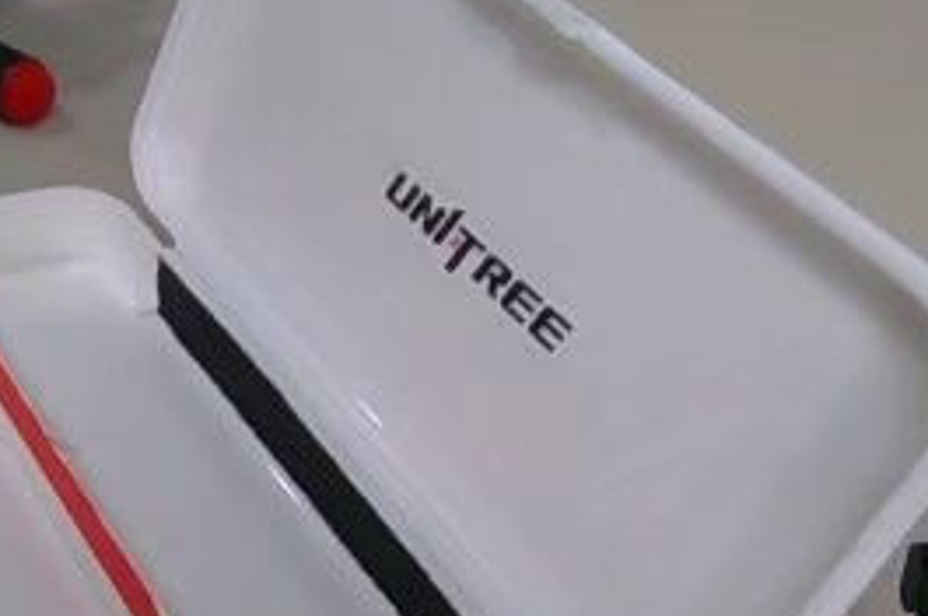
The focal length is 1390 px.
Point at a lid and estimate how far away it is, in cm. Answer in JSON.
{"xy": [628, 376], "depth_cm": 23.0}
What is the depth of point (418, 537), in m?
0.258
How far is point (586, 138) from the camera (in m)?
0.233
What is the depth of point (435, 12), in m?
0.258
